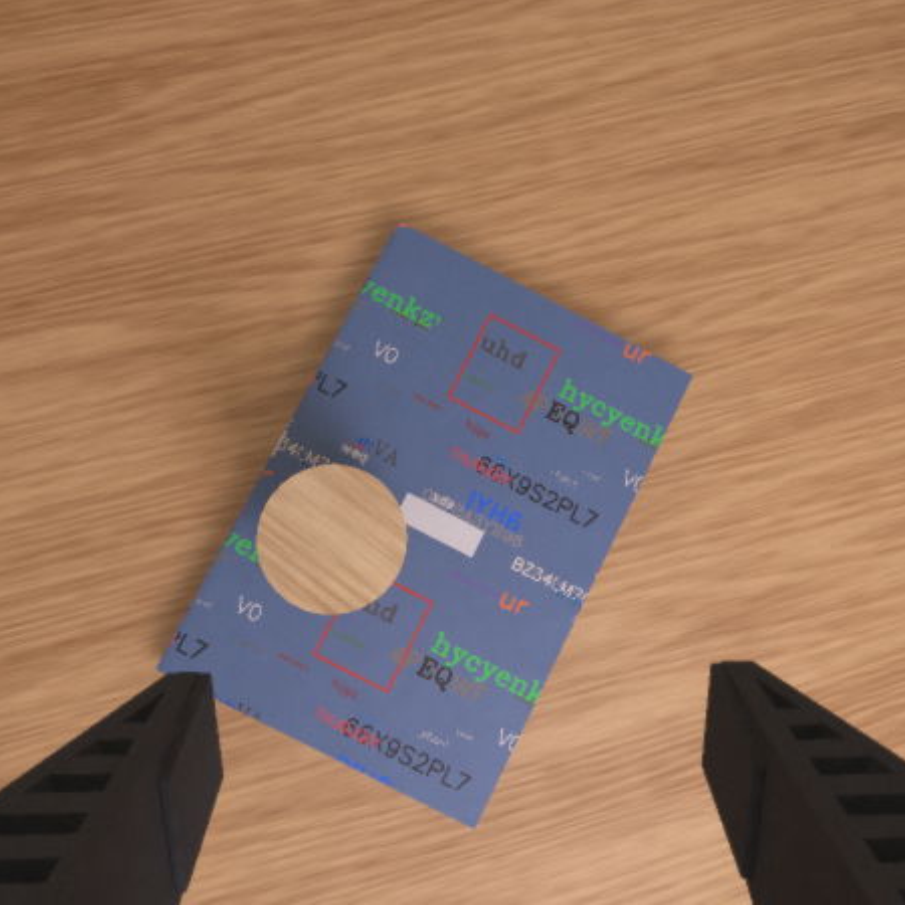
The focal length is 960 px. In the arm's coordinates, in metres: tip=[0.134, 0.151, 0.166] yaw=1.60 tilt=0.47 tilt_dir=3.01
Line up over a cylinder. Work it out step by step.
Cylinder: pixel (330, 539)
Where the gripper would land: (411, 590)
Offset right in the image ≈ -0.026 m
Offset up in the image ≈ 0.022 m
Image right, in the arm's axes = (cos(yaw), sin(yaw)) = (cos(1.60), sin(1.60)) = (-0.029, 1.000)
Image up, in the arm's axes = (-sin(yaw), cos(yaw)) = (-1.000, -0.029)
Move = offset right · image right + offset up · image up = -0.026 · (-0.029, 1.000) + 0.022 · (-1.000, -0.029) = (-0.021, -0.027) m
Target = tip + move = (0.134, 0.151) + (-0.021, -0.027) = (0.113, 0.124) m
Distance to move = √((-0.021)² + (-0.027)²) = 0.034 m
Lined up to begin with (within 0.02 m)? 0.034 ≥ 0.02, so no
